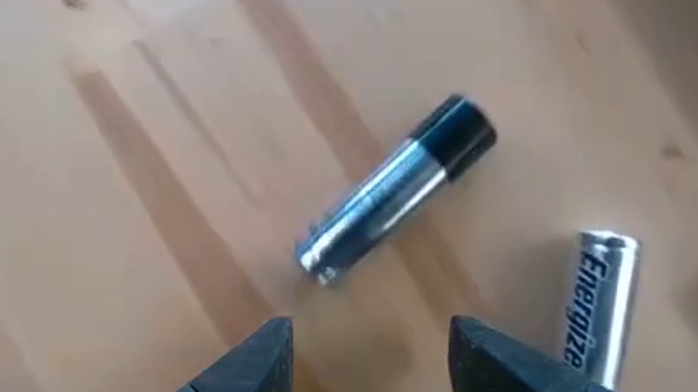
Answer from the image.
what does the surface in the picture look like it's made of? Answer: it looks like it's made of light-coloured wood.
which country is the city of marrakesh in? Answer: morocco
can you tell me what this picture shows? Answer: two batteries are lying on a pale surface with darker stripes, with the dark tips of a gripper poking in at the bottom edge.
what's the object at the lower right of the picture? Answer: it's a silver battery with dark lettering on it.
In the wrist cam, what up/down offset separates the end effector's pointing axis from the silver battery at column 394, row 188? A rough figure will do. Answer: Up: 3 centimeters
